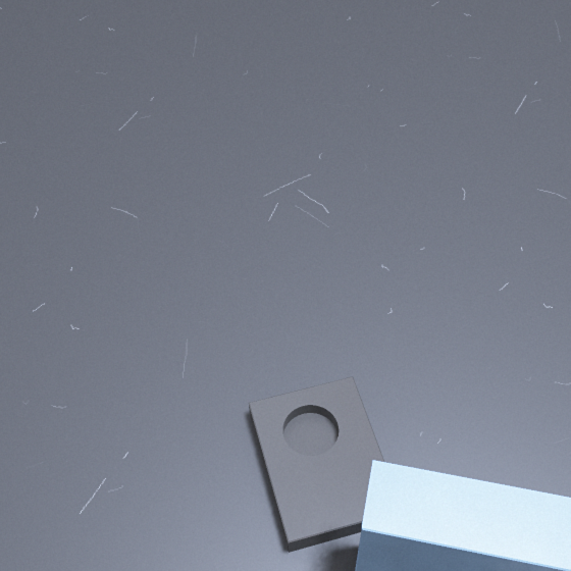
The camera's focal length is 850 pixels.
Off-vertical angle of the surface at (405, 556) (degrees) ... 0
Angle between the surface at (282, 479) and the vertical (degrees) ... 90
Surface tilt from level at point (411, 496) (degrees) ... 0
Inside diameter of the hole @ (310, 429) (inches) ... 1.0
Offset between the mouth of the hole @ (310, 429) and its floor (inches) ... 0.3
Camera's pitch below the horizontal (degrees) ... 54
